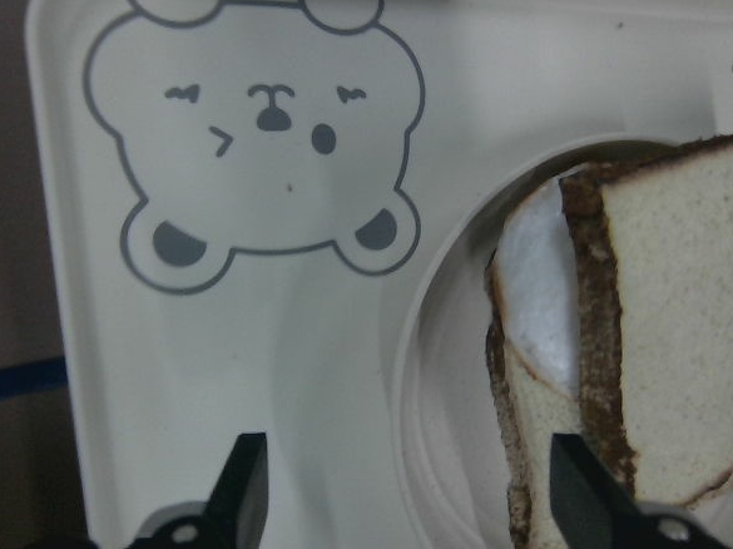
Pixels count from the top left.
<question>Gripper needs to go left or right to reach the bread @ column 664, row 228?</question>
<answer>right</answer>
<question>Along the gripper's pointing direction, would the bread @ column 664, row 228 lie beyond a 9 centimetres advance? True or false?</question>
<answer>false</answer>
<question>Tell me the up/down offset of the bread @ column 664, row 228 relative to the end effector's line of sight in the wrist image. Report lengths in cm.</question>
<answer>6.1 up</answer>
